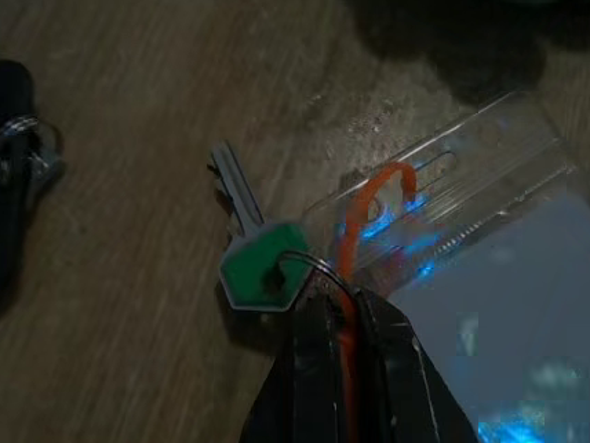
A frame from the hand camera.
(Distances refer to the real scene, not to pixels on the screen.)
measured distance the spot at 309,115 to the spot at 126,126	5.0 cm
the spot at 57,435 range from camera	12.0 cm
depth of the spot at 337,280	11.9 cm
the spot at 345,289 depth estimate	11.5 cm
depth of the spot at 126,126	15.1 cm
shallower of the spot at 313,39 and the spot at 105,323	The spot at 105,323
